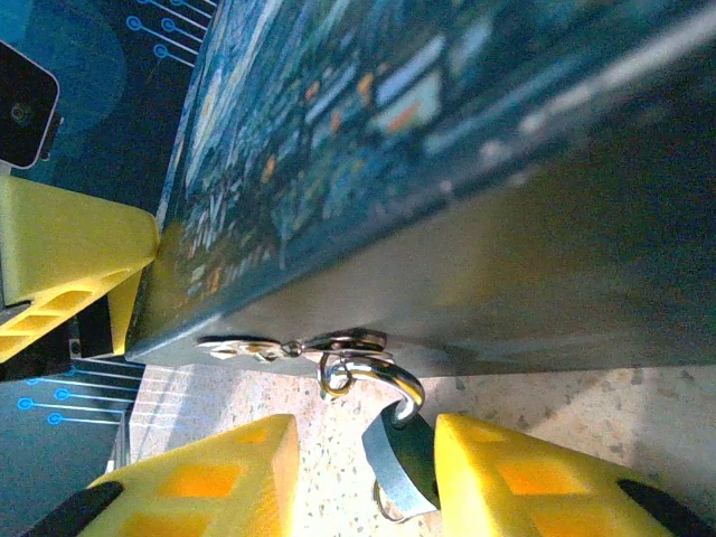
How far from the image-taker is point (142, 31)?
586 millimetres

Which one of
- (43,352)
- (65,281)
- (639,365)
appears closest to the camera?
(639,365)

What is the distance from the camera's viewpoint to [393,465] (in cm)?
10.3

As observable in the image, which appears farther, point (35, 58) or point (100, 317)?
point (35, 58)

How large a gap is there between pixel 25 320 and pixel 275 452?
96 mm

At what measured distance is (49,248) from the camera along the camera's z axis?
0.114 m

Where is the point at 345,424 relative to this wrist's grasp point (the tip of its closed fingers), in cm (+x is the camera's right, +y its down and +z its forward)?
(-0.7, 2.0, 6.5)

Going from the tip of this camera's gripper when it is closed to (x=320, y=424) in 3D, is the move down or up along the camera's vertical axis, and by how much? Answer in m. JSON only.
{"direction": "down", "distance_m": 0.025}

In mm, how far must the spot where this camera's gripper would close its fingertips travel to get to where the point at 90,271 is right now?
87

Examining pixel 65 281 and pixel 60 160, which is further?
pixel 60 160

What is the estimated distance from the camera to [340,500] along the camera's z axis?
0.149 metres

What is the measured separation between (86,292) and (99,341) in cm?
6.6

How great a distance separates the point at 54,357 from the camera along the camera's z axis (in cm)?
17.6

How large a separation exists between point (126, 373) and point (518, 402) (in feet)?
2.227

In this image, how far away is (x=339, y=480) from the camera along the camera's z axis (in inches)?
5.99

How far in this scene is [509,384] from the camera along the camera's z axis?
10.4 cm

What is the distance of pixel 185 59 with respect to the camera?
0.618 meters

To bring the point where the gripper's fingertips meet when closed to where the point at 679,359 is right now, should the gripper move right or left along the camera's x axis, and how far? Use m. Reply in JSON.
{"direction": "right", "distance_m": 0.050}

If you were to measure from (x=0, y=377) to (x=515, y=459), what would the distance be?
0.177 metres

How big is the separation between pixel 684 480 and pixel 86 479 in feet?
2.595

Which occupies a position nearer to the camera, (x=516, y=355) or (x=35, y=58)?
(x=516, y=355)

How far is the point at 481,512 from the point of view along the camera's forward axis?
2.37 inches

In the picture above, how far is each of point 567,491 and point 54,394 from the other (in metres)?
0.724

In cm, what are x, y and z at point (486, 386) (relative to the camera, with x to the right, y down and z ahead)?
(3.2, 2.9, 11.0)

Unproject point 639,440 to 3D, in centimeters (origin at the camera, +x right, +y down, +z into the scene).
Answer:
(5.1, 3.0, 7.8)

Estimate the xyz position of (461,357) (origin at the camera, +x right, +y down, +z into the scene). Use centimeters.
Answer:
(2.1, 1.7, 8.9)

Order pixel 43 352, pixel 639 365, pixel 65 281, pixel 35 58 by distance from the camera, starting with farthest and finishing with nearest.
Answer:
pixel 35 58
pixel 43 352
pixel 65 281
pixel 639 365
